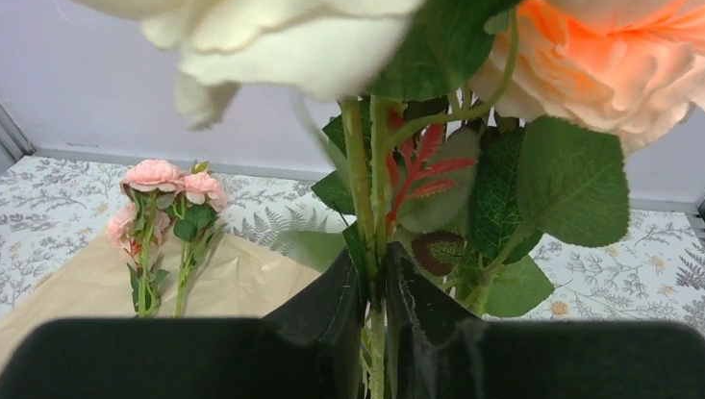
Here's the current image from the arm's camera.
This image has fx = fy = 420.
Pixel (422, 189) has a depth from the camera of 14 centimetres.
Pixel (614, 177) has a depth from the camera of 10 centimetres.
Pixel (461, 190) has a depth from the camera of 15 centimetres.
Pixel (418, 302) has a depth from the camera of 9 centimetres.
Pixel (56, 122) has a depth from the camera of 75 centimetres.
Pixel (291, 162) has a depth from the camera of 70 centimetres.
